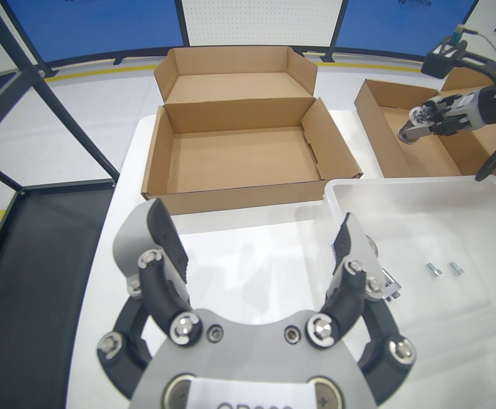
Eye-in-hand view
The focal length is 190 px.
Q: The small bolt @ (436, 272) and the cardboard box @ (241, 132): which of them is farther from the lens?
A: The cardboard box.
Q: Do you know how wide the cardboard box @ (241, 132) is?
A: 31.5 centimetres.
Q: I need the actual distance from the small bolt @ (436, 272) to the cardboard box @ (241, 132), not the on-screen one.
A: 43.1 centimetres.
